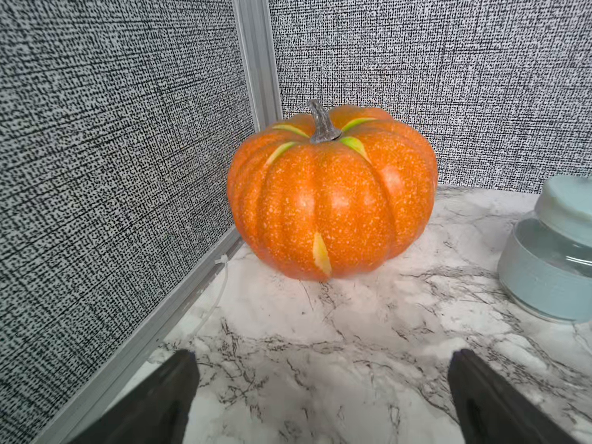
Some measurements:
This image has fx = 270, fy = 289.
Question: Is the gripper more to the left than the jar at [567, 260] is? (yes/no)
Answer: yes

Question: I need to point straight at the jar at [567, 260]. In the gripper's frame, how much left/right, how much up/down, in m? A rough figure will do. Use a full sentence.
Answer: The in-plane displacement from the gripper axis to the jar at [567, 260] amounts to 0.19 m right and 0.03 m down.

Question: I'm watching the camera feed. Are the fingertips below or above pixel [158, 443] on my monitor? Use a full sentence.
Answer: The fingertips appear above pixel [158, 443] in the image.

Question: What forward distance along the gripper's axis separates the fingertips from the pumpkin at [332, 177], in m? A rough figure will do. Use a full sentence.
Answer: The axial distance from the jaws to the pumpkin at [332, 177] is 0.13 m.

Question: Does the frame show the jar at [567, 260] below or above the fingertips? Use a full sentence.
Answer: The jar at [567, 260] appears above the fingertips in the frame.

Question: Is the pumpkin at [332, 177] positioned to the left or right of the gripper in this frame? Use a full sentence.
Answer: Horizontally, the pumpkin at [332, 177] is offset from the gripper to the right.

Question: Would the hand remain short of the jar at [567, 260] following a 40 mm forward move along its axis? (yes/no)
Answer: yes

